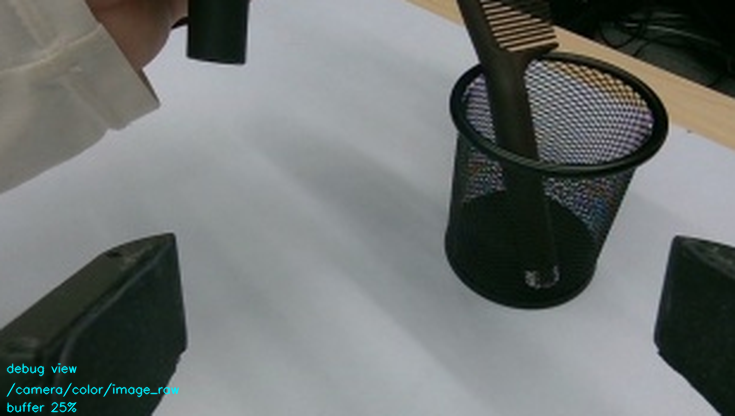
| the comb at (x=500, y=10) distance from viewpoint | 0.236 metres |
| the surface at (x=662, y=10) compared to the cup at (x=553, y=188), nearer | The cup at (x=553, y=188) |
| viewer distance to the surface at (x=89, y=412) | 0.059 metres |
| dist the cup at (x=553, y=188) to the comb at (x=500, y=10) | 0.089 metres |
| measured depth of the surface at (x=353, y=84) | 0.419 metres |
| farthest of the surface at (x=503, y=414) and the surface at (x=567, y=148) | The surface at (x=567, y=148) |
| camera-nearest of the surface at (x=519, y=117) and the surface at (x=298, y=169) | The surface at (x=519, y=117) |
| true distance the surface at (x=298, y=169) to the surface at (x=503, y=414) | 0.201 metres |
